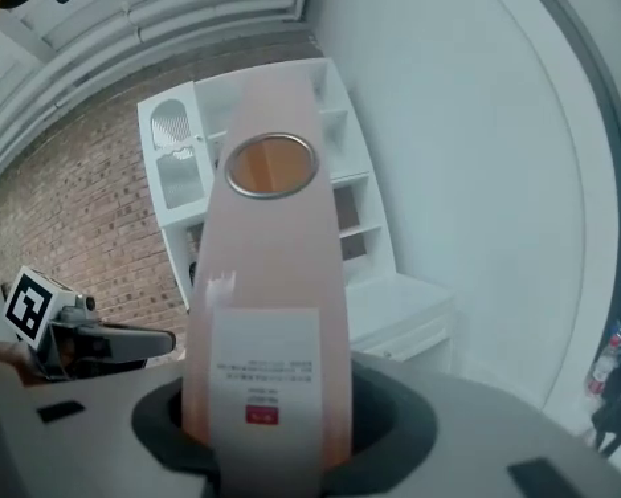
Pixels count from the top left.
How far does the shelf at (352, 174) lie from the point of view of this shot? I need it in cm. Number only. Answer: 88.4
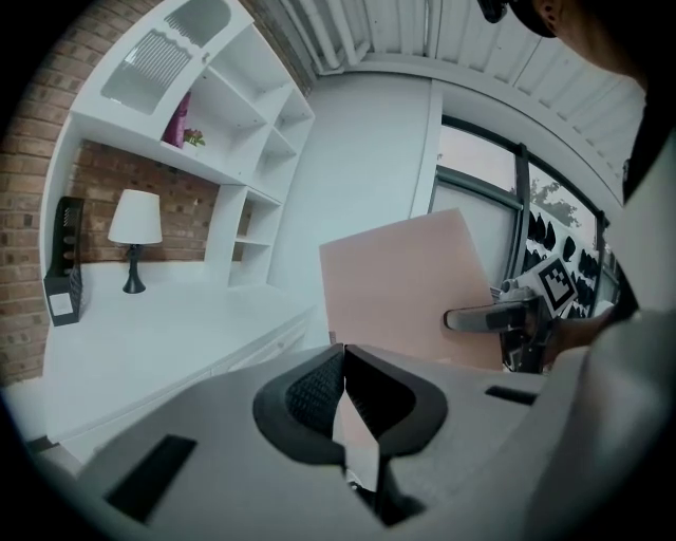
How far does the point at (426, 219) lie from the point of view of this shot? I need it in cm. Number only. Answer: 20.9
